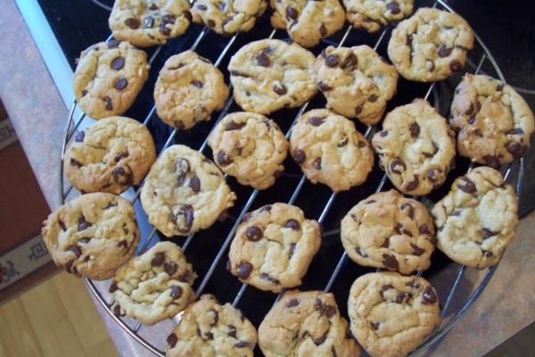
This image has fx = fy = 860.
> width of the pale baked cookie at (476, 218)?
5.3 centimeters, roughly.
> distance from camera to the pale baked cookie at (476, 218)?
Roughly 54.7 centimeters from the viewpoint.
